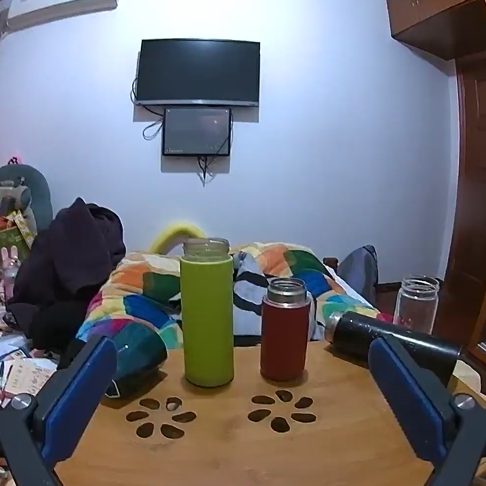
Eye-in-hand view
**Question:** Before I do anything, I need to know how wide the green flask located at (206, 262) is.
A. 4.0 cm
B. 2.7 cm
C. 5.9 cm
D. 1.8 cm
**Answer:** C.

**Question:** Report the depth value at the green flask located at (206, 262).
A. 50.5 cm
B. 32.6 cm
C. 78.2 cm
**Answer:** B.

